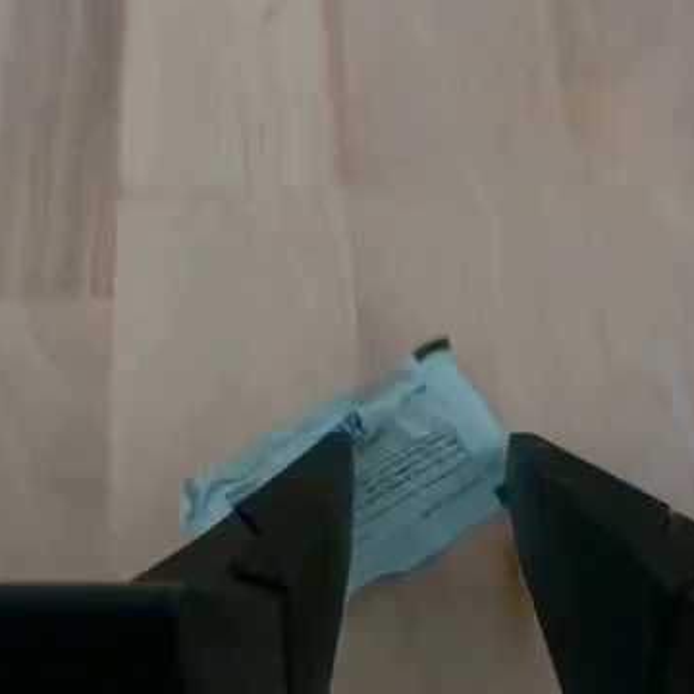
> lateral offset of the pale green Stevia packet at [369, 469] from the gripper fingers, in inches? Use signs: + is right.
-0.4
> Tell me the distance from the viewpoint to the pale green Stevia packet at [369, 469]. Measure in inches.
4.4
